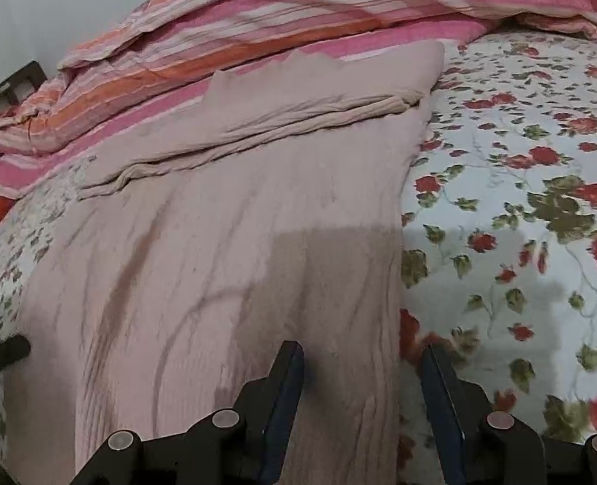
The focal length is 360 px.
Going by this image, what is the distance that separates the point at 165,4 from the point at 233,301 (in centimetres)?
55.5

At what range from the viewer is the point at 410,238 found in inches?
5.51

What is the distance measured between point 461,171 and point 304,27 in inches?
15.46

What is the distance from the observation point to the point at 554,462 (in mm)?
53

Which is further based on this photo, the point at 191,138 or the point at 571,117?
the point at 191,138

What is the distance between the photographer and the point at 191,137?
299mm

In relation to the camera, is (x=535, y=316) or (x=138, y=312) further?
(x=138, y=312)

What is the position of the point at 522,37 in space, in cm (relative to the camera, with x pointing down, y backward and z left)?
(-27.2, -33.7, -27.1)

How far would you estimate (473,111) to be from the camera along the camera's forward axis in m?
0.206

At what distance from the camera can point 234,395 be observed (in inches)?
4.92

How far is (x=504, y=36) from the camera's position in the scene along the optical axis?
352 mm

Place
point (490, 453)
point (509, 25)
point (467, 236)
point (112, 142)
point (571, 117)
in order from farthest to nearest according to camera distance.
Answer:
point (112, 142) > point (509, 25) > point (571, 117) > point (467, 236) > point (490, 453)

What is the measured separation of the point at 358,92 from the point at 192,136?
150 mm

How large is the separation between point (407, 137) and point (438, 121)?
1.48 inches

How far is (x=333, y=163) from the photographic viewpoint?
198 millimetres

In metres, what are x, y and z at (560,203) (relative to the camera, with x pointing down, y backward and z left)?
(-0.019, -0.121, -0.109)

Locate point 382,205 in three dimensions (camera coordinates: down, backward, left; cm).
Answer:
(-1.7, -15.5, -3.7)

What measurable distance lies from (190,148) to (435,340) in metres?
0.252

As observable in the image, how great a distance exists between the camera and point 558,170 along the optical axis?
136 millimetres

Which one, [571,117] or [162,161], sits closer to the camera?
[571,117]

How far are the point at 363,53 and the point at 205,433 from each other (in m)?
0.431

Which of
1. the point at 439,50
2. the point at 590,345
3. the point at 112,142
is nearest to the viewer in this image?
the point at 590,345

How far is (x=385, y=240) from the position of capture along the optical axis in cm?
14.2
